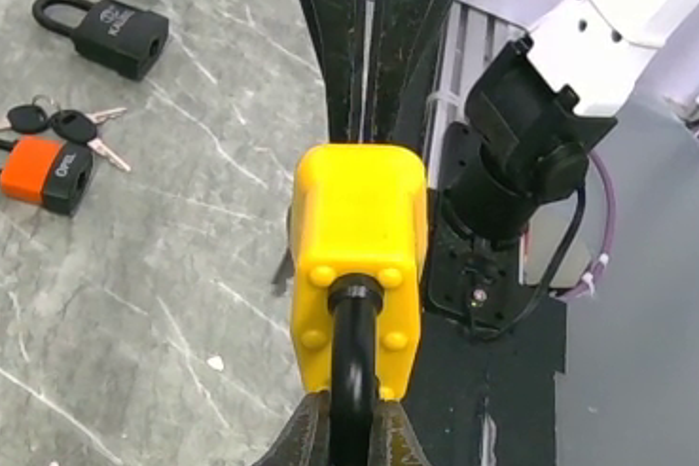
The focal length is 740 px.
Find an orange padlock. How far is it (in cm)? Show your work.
Location: (44, 171)
Edge pixels: (13, 198), (34, 137)
Apparent size = √((34 - 13)² + (198 - 137)²) = 65 px
Actual size ≈ 4.0 cm
Distance = focal length × actual size / apparent size = 740 × 4.0 / 65 = 45.5 cm
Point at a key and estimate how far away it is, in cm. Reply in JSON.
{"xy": [71, 124], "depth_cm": 48.5}
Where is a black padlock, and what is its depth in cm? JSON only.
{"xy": [120, 36], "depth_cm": 51.7}
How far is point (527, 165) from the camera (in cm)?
47.5
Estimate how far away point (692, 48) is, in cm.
74.9
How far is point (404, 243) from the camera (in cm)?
13.6
